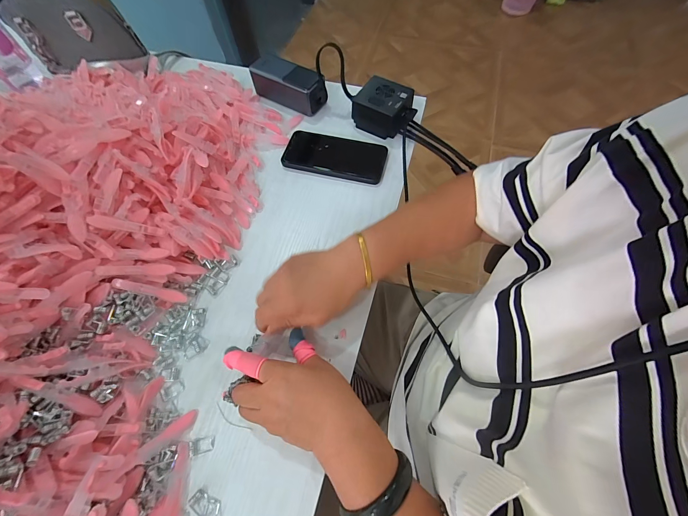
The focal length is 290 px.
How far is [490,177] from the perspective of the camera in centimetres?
32.3

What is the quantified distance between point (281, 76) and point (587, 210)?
47.7 centimetres

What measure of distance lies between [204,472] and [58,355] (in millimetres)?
189

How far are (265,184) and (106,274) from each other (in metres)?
0.232

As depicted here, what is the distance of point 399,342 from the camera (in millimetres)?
482

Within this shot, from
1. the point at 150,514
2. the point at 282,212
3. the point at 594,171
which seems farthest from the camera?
the point at 282,212

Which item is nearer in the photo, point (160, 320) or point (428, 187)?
point (160, 320)

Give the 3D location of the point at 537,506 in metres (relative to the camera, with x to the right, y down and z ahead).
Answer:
(0.113, 0.144, 0.170)

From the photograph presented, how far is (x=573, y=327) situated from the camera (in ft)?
0.731

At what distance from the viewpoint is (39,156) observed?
0.329m

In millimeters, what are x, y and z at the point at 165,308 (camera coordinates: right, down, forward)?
(-219, 61, 358)

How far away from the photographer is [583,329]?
21.7 centimetres

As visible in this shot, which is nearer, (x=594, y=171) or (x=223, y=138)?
(x=594, y=171)

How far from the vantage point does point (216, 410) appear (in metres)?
0.315

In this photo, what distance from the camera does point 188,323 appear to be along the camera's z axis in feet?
1.158

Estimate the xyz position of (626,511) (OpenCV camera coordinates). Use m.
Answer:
(0.141, 0.126, 0.146)

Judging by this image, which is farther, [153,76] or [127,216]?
[153,76]

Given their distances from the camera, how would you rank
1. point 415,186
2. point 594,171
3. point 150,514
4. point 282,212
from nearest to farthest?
point 594,171 → point 150,514 → point 282,212 → point 415,186

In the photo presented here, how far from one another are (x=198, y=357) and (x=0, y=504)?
16.4cm

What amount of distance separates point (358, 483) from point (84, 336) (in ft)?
1.065

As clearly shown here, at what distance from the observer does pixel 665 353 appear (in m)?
0.164

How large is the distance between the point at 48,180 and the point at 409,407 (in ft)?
1.601

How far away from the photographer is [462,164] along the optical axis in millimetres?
477
